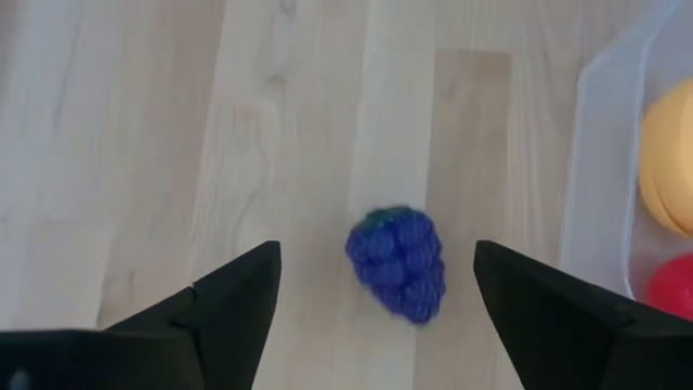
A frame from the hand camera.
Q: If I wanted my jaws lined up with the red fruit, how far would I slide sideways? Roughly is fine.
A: 0.15 meters right
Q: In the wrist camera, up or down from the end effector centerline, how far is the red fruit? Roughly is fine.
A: 0.05 meters down
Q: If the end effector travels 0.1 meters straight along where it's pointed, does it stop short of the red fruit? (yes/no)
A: no
